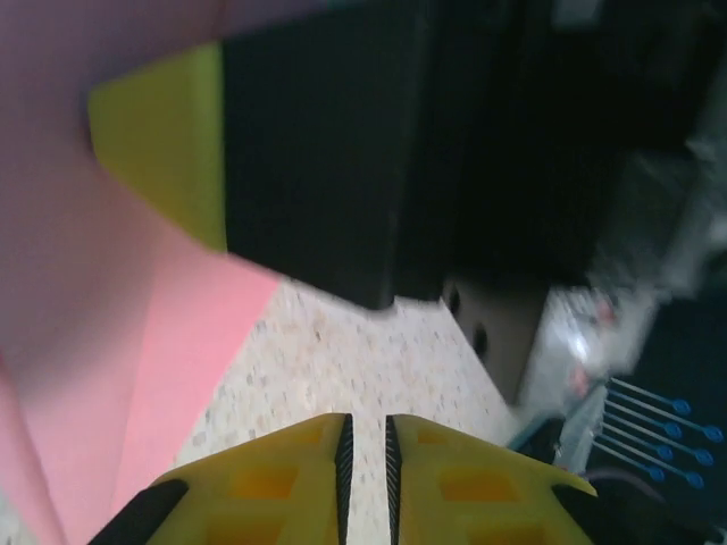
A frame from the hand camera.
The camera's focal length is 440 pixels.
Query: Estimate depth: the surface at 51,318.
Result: 99 millimeters.
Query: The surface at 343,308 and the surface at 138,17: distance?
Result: 110 millimeters.
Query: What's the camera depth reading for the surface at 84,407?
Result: 110 millimeters.
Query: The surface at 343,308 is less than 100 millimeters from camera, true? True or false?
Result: False.
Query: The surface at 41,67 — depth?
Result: 86 millimeters.
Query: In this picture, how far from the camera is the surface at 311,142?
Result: 72 millimeters.
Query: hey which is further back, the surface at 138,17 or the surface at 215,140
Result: The surface at 138,17.
